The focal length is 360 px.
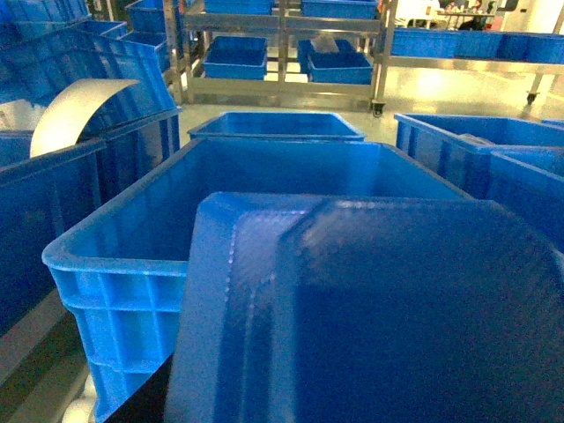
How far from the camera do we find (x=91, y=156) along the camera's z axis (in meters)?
0.511

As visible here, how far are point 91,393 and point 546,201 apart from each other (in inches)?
21.07

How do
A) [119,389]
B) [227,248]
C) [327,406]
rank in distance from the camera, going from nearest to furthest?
[327,406], [227,248], [119,389]

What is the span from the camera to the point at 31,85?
55.8 centimetres

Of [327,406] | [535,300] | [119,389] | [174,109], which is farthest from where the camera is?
[174,109]

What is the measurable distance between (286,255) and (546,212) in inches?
18.69

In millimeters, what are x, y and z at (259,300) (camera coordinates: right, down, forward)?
(-8, 21, 93)

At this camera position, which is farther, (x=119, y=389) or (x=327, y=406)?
(x=119, y=389)

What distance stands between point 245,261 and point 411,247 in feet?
0.156

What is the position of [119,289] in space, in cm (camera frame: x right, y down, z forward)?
(-9.5, 3.8, 19.8)

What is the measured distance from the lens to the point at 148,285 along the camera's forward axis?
19.0 centimetres

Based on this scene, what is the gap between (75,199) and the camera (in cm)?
48.4

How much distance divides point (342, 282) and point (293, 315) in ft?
0.049

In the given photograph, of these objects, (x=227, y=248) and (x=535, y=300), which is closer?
(x=535, y=300)

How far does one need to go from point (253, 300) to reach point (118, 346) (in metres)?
0.155

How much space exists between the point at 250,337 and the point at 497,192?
0.562 meters

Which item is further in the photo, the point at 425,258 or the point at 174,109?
the point at 174,109

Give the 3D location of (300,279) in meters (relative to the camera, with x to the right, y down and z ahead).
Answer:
(0.002, 0.013, 0.080)

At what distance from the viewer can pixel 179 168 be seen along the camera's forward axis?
0.433 metres

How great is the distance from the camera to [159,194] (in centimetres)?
35.9

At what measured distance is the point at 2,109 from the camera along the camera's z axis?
568mm

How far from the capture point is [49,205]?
0.430 meters

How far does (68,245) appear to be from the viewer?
208mm
